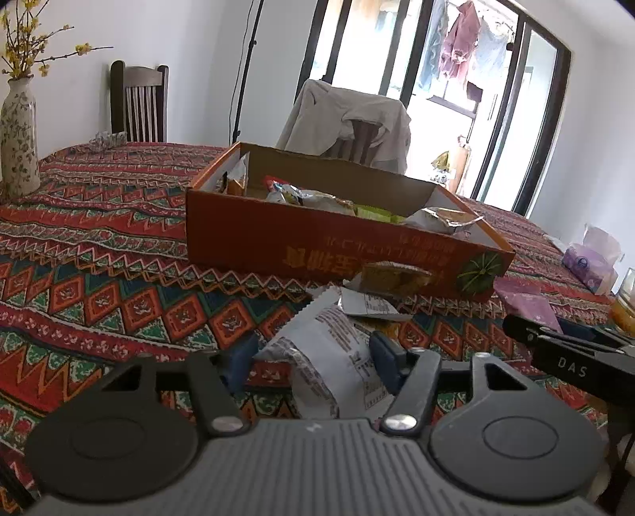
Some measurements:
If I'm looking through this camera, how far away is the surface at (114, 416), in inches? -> 2.1
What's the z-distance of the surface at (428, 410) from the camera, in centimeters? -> 6.6
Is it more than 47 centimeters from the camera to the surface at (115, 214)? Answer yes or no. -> no
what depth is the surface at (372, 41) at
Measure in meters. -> 1.652
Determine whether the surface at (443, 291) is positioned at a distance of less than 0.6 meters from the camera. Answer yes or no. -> yes
